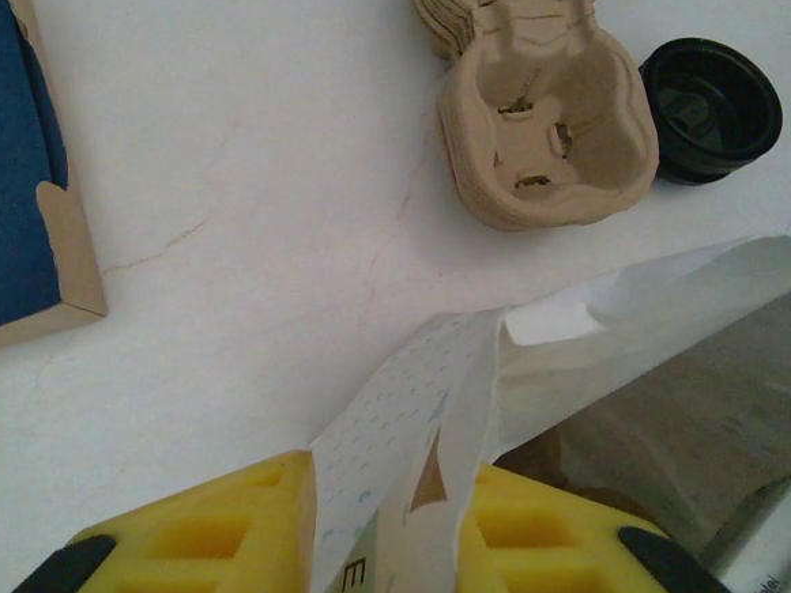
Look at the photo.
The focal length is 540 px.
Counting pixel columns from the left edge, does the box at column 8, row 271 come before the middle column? yes
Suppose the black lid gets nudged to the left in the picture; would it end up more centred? yes
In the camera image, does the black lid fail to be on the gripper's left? yes
